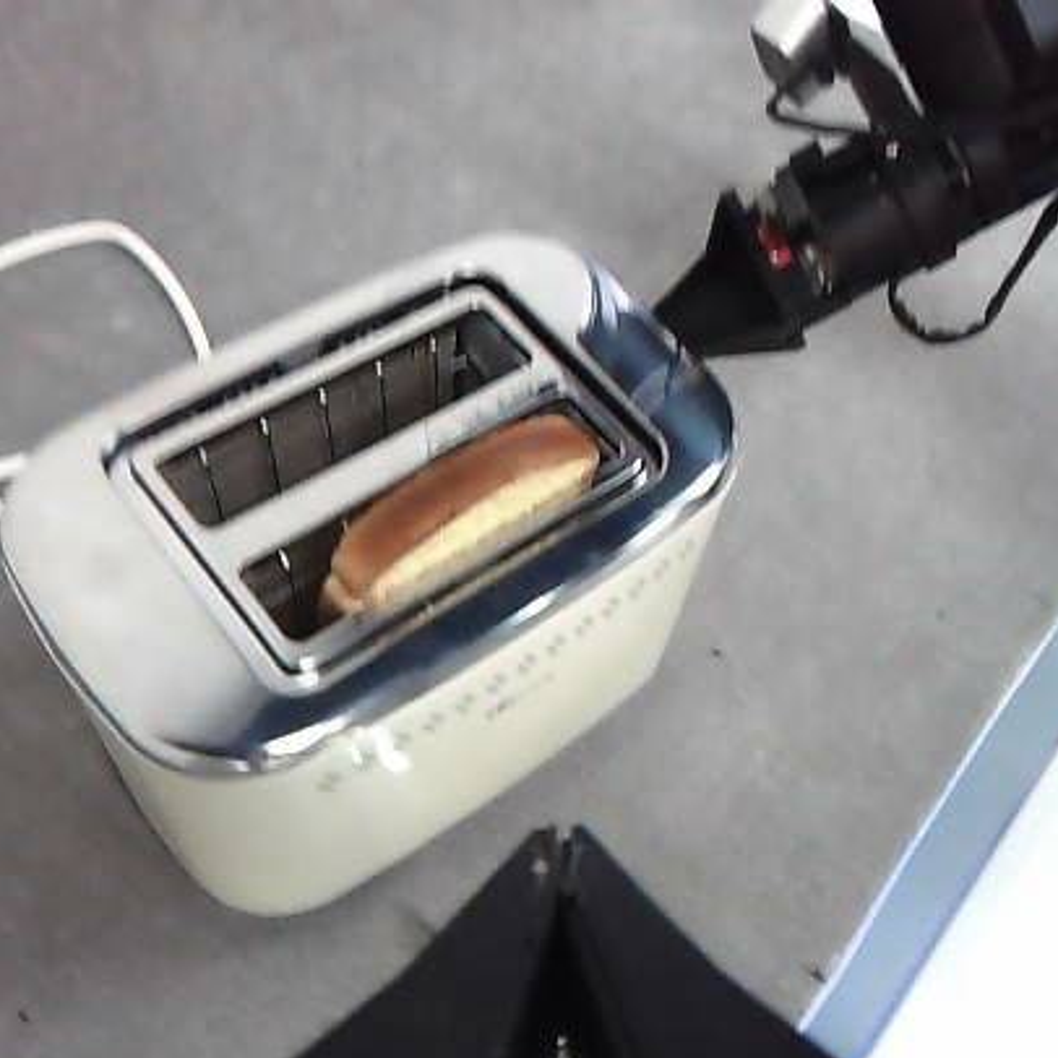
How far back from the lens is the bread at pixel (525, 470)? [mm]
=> Maybe 404 millimetres.
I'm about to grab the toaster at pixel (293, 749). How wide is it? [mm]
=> The toaster at pixel (293, 749): about 251 millimetres.
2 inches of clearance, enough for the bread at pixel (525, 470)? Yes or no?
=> yes
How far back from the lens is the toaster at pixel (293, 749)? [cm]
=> 35.3 centimetres or so.
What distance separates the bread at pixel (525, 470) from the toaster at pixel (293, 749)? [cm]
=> Around 12.4 centimetres, point to point.
